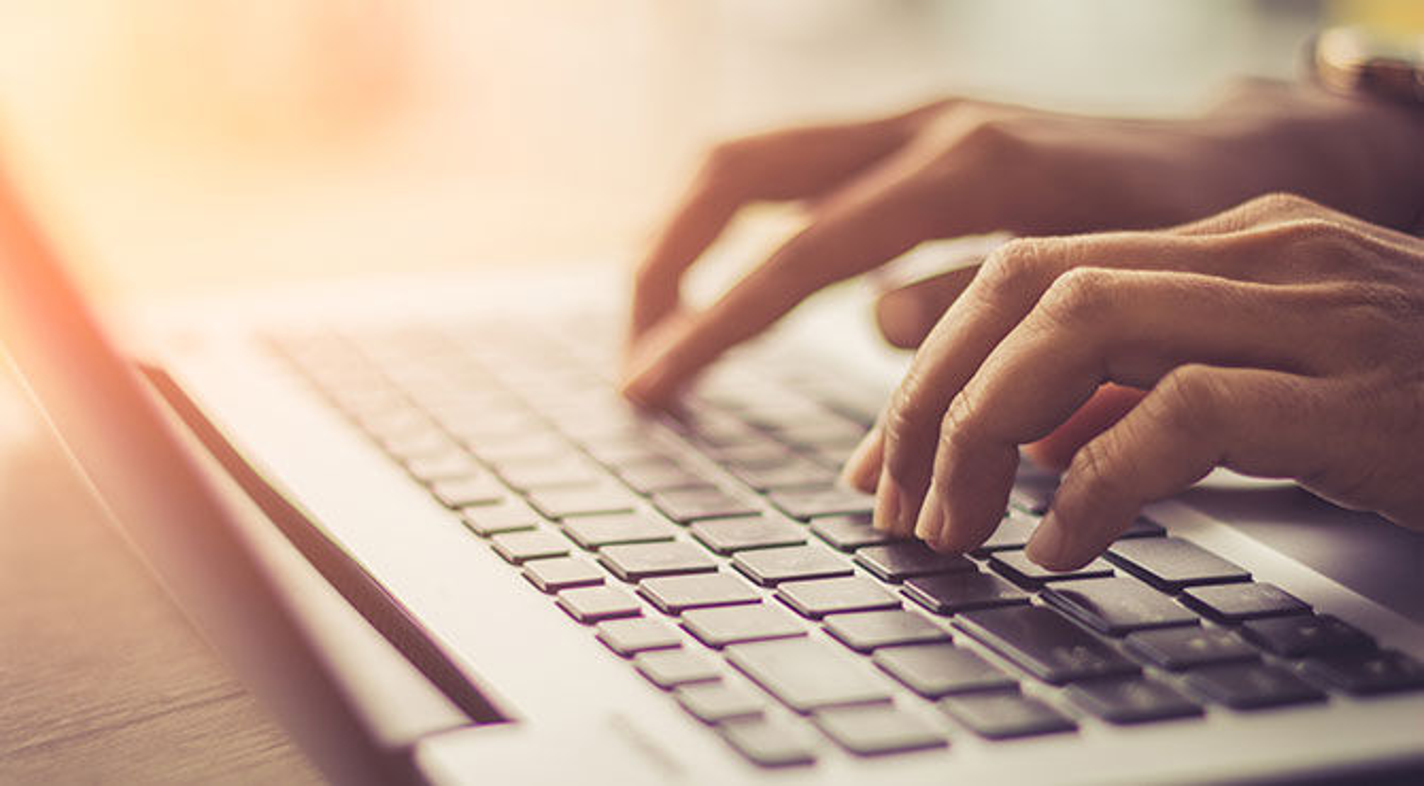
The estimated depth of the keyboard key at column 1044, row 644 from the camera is 373 millimetres.
